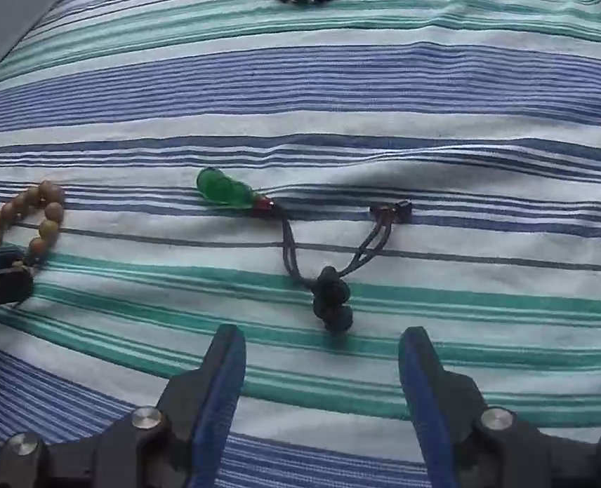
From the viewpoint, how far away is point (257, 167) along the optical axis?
198mm

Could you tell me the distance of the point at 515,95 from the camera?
0.594 feet

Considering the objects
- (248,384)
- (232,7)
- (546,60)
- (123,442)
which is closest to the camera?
(123,442)

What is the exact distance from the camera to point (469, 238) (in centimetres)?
15.9

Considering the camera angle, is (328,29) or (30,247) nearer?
(30,247)

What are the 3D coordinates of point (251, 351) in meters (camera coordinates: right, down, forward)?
(-0.019, 0.041, 0.161)

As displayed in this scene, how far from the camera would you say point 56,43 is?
1.026 feet

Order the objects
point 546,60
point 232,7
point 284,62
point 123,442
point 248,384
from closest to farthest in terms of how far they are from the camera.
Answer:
point 123,442
point 248,384
point 546,60
point 284,62
point 232,7

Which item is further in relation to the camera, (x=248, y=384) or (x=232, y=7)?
(x=232, y=7)

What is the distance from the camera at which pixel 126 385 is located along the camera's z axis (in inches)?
6.53

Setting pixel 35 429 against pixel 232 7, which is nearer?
pixel 35 429

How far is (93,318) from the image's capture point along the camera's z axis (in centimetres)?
18.4

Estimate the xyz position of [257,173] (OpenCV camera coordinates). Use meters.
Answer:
(-0.020, -0.032, 0.196)

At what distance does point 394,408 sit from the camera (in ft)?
0.461

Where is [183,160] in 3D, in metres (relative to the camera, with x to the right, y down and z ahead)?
(-0.059, -0.041, 0.209)

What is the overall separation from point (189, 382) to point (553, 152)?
0.169 meters

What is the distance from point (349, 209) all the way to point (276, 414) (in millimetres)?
86

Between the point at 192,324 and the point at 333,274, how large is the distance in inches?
2.44

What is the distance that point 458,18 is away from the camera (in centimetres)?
21.1

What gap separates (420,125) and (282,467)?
154 mm

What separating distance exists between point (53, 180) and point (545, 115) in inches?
10.74

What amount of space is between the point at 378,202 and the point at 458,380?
9.7 centimetres

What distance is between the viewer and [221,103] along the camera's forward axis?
22.1 centimetres
